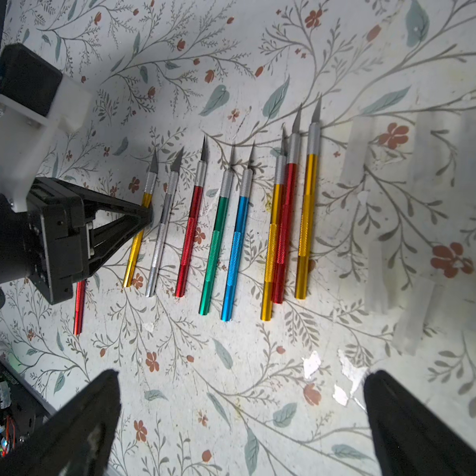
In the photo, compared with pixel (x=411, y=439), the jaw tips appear higher.
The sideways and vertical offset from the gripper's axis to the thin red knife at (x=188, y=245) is 5.3 cm left and 2.5 cm down.
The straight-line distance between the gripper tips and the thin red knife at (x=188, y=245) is 15.4 cm.
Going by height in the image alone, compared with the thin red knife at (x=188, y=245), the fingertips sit lower.
